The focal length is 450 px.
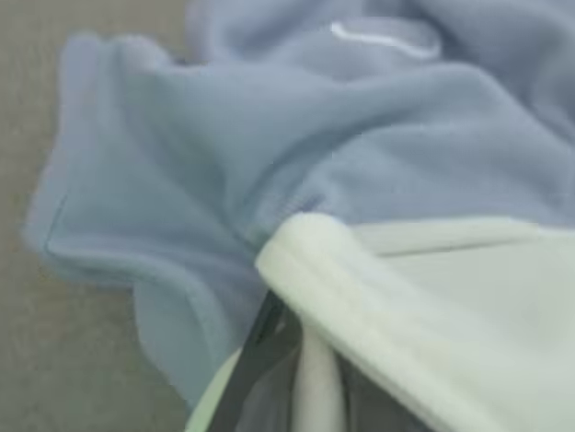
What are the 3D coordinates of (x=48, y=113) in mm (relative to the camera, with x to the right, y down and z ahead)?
(-100, -43, 192)

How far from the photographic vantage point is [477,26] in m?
0.176

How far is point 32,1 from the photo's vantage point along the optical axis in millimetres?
225

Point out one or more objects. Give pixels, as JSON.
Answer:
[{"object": "collar", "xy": [523, 343]}]

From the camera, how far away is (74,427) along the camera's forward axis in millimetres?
141

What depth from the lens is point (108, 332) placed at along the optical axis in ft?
0.502

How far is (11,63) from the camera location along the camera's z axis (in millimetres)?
206

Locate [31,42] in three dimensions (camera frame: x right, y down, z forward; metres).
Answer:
(-0.117, -0.080, 0.212)

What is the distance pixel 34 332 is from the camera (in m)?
0.153

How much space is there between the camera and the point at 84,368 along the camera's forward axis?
0.148 meters

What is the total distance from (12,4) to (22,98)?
0.064 metres

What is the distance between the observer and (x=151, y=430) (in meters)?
0.140
